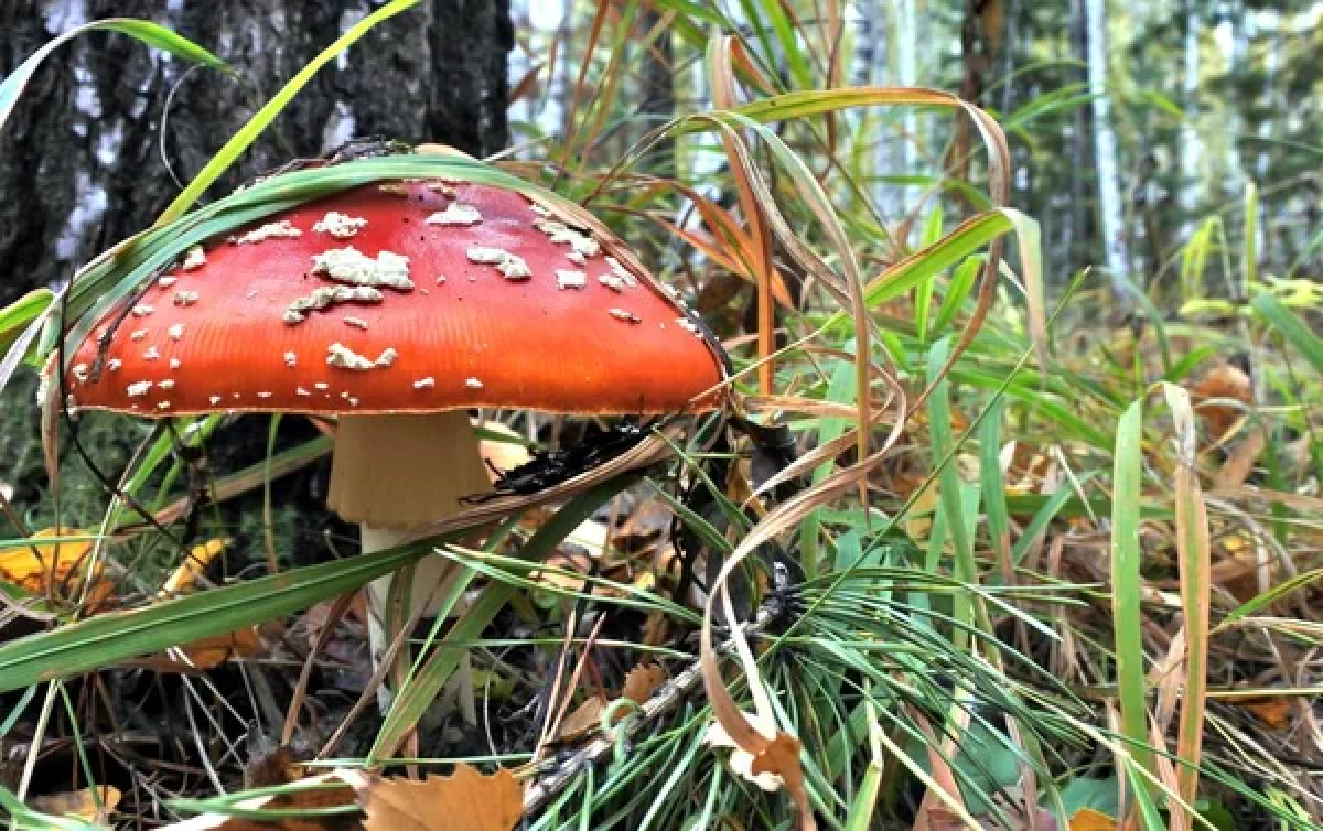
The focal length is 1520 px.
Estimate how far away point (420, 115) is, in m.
0.471
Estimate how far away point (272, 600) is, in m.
0.308
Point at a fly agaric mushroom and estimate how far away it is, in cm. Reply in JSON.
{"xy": [402, 340], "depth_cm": 29.3}
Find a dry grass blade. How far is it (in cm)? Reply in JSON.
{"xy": [1189, 591], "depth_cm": 29.5}
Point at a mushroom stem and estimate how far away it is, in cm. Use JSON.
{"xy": [404, 494], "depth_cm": 35.2}
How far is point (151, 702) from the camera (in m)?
0.390
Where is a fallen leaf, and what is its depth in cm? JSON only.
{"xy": [206, 651], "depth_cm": 37.5}
